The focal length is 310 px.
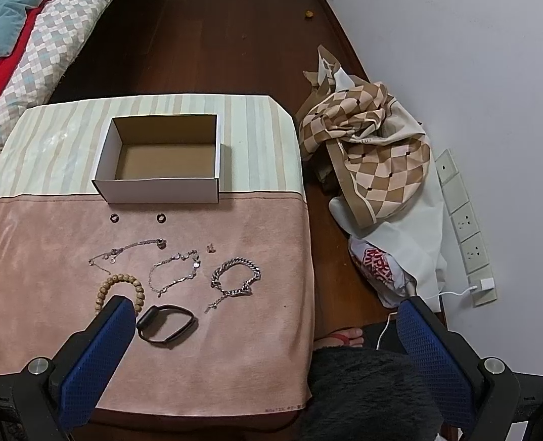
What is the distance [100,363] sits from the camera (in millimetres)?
78

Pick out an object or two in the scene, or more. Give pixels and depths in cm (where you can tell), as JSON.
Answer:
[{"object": "black band", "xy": [167, 323]}, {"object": "wooden bead bracelet", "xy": [117, 288]}, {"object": "dark fleece", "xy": [359, 411]}, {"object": "chunky silver chain bracelet", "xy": [237, 275]}, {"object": "plastic bag", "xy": [379, 265], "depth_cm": 74.4}, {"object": "thin chain necklace", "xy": [116, 252]}]

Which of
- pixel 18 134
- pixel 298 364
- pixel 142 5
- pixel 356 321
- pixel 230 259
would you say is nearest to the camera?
pixel 298 364

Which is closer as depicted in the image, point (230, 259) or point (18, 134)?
point (230, 259)

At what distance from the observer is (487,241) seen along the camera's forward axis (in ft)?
2.123

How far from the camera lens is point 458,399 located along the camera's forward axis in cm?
6.4

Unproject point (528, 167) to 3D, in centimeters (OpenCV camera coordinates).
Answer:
(56.1, -10.8, 50.2)

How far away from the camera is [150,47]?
126.1 centimetres

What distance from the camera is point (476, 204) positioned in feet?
2.241

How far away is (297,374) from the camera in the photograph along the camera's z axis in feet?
1.239

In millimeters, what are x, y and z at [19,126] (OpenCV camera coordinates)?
(-530, -193, 474)

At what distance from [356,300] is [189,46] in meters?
1.311

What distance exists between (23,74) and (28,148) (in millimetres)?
260

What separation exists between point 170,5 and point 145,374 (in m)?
1.909

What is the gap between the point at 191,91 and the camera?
115.6 centimetres

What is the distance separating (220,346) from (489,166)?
2.350 ft

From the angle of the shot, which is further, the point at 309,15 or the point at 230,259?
the point at 309,15

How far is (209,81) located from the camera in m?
1.194
